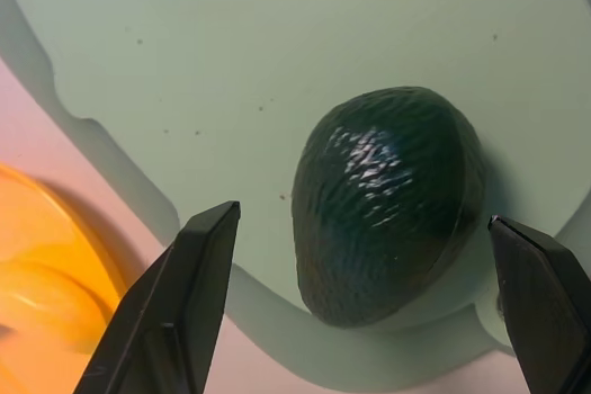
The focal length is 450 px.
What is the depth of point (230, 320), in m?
0.219
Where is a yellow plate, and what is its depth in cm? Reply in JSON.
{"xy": [45, 286], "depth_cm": 24.3}
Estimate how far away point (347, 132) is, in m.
0.112
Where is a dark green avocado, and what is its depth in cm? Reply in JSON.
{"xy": [387, 194], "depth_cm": 11.2}
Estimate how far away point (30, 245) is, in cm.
25.7
